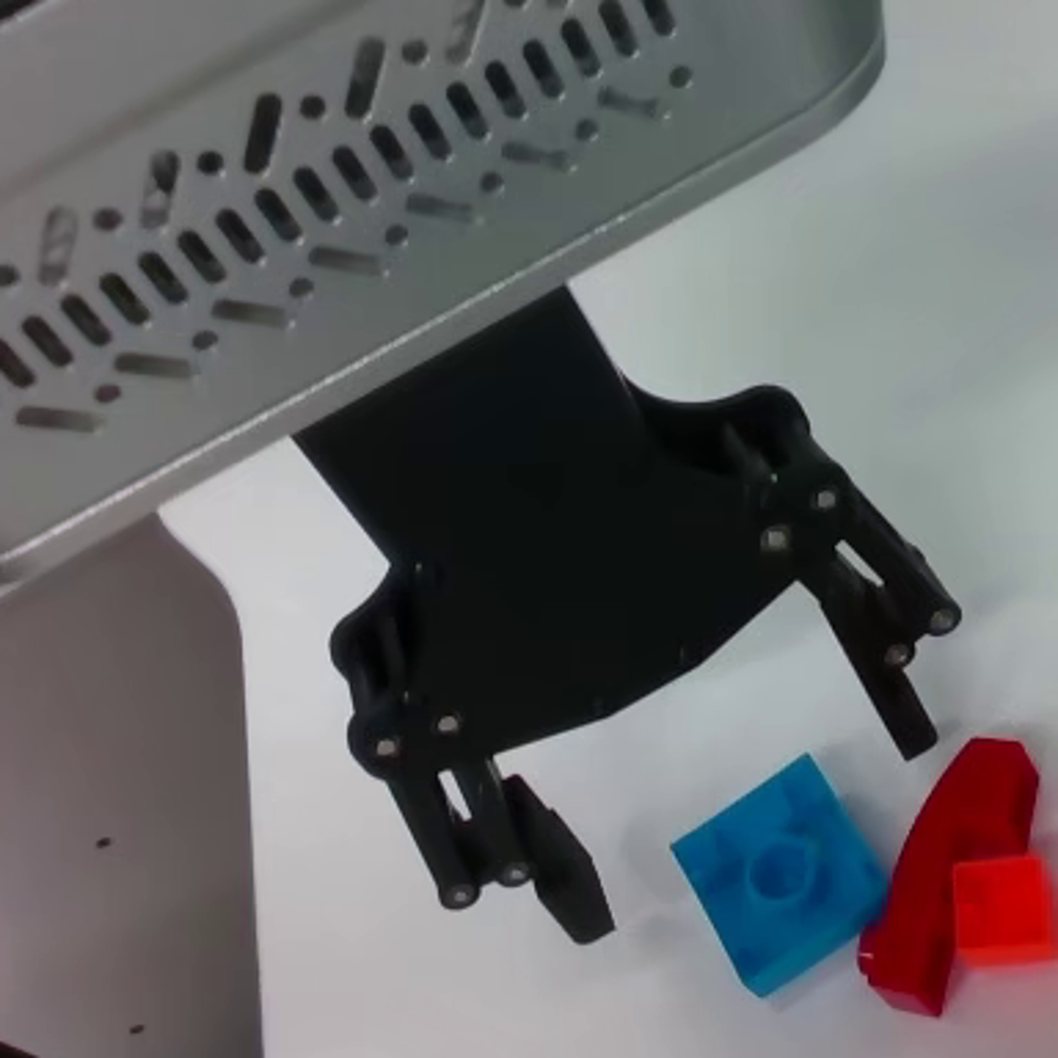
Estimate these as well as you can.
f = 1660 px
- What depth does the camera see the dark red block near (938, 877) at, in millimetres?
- About 291 millimetres.
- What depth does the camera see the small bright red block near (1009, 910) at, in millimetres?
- About 286 millimetres.
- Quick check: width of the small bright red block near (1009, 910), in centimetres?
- About 1.7 centimetres.
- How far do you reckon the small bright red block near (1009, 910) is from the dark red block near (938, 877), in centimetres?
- About 1.3 centimetres.
